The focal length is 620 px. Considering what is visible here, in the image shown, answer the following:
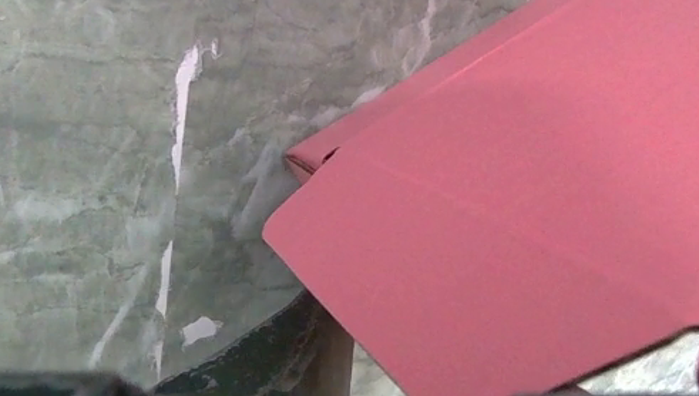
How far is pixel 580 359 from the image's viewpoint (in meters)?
0.064

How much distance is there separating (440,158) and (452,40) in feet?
0.172

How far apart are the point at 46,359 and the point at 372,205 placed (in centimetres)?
7.7

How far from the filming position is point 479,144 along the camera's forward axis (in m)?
0.107

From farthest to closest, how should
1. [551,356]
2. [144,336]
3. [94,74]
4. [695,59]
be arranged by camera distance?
[144,336], [94,74], [695,59], [551,356]

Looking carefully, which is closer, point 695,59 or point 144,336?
point 695,59

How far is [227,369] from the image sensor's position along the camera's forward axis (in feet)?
0.277

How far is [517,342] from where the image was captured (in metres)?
0.070

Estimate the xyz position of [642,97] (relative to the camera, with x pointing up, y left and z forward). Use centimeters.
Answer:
(1.6, -4.8, 9.5)

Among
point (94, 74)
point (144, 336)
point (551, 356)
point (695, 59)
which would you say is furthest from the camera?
point (144, 336)

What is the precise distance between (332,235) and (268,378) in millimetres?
33

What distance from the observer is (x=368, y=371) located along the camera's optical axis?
0.173 m

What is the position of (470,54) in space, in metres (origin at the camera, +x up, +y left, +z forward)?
(0.034, -0.029, 0.142)

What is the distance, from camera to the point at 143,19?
4.69 inches

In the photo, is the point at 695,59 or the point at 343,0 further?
the point at 343,0

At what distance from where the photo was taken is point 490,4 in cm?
15.1

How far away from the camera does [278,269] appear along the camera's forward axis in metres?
0.149

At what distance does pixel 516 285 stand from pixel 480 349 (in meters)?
0.010

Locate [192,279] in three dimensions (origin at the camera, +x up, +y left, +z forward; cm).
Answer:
(-1.8, 3.4, 14.1)

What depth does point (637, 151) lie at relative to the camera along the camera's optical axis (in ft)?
0.281

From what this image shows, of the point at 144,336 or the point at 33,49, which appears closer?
the point at 33,49

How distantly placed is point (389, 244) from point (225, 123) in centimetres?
5.3
